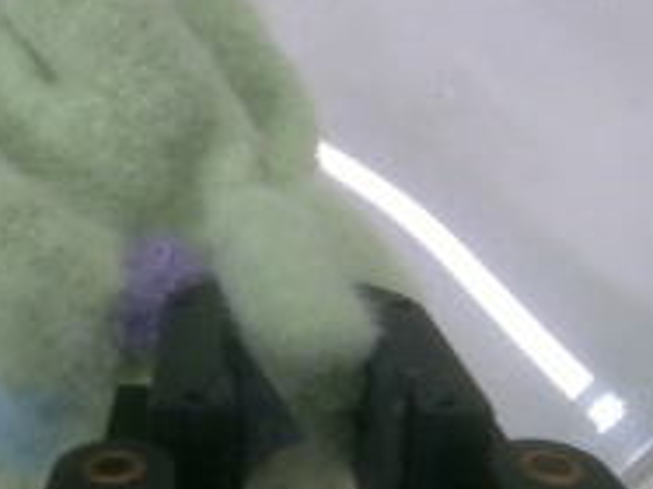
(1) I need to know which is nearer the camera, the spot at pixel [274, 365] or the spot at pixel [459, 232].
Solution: The spot at pixel [274, 365].
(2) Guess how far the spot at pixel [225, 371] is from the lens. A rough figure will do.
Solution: Roughly 0.07 m.
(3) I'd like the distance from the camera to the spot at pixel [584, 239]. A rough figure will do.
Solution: Roughly 0.19 m.
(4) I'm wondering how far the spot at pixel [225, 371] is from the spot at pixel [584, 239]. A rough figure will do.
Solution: Roughly 0.13 m.
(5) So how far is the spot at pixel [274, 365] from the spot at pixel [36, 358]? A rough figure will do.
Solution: Roughly 0.03 m.
